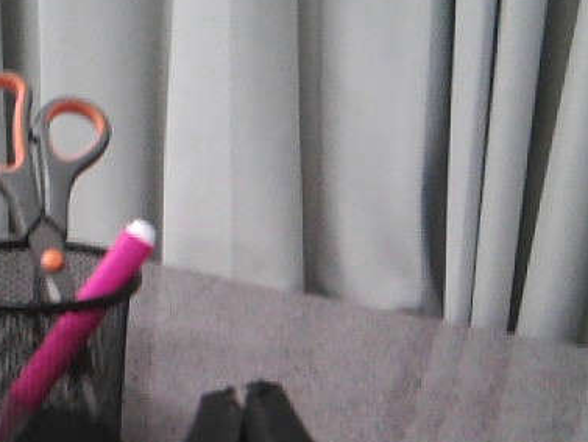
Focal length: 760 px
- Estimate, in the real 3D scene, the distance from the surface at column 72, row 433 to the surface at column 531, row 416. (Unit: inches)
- Roughly 10.9 in
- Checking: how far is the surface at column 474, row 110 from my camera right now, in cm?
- Roughly 57.6 cm
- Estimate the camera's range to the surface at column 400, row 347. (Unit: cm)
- Roughly 54.5 cm
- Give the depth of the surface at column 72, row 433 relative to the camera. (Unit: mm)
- Roughly 326 mm
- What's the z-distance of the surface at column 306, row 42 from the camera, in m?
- Roughly 0.630 m
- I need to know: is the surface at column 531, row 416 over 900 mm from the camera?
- No
